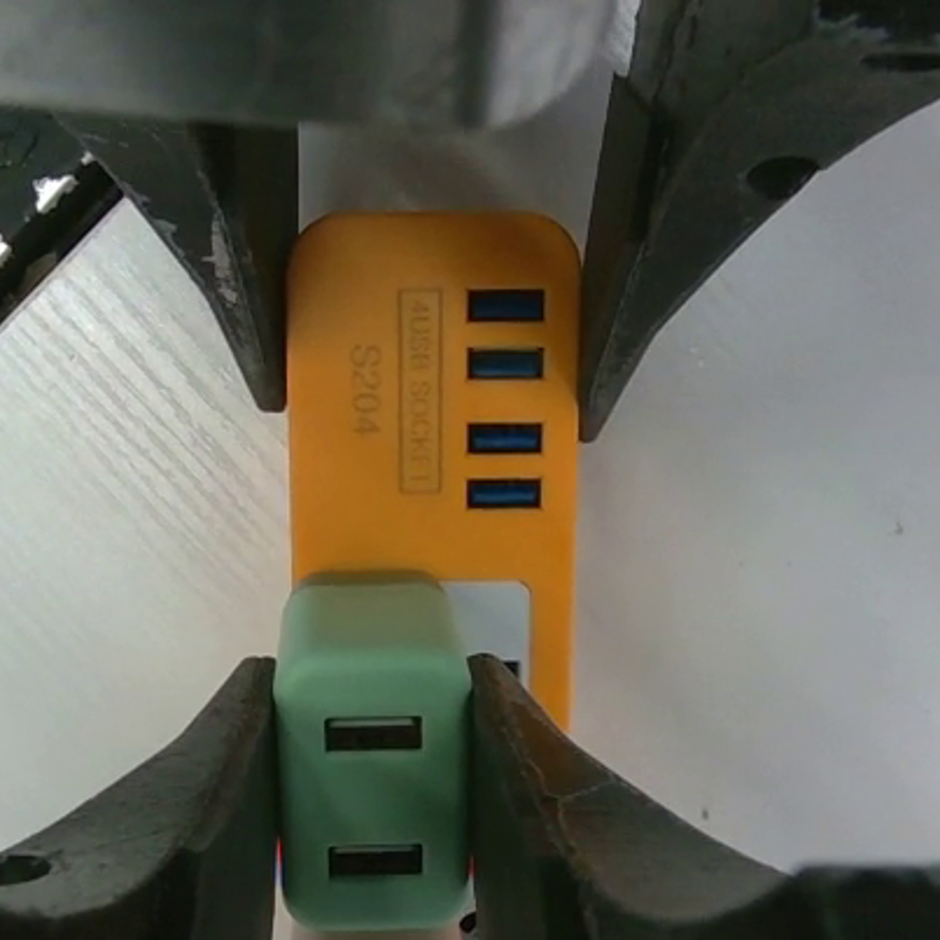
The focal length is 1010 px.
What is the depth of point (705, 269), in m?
0.133
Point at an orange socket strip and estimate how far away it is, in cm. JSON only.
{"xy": [435, 297], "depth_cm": 16.3}
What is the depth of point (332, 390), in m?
0.166
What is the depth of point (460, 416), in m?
0.167
